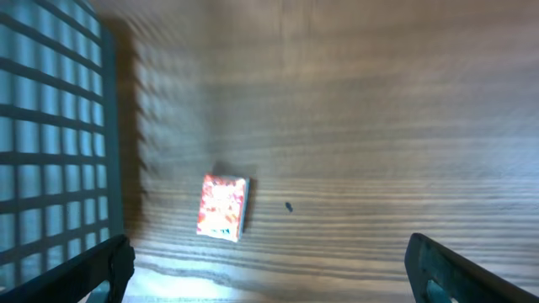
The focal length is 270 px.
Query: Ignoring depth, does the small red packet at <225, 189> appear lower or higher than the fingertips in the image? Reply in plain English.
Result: In the image, the small red packet at <225, 189> appears higher than the fingertips.
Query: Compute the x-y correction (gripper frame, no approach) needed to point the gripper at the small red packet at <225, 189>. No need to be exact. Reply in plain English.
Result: The sideways and vertical offset from the gripper's axis to the small red packet at <225, 189> is 5 centimetres left and 10 centimetres down.
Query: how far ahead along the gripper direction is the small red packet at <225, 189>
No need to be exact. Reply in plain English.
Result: The axial distance from the jaws to the small red packet at <225, 189> is 19 centimetres.
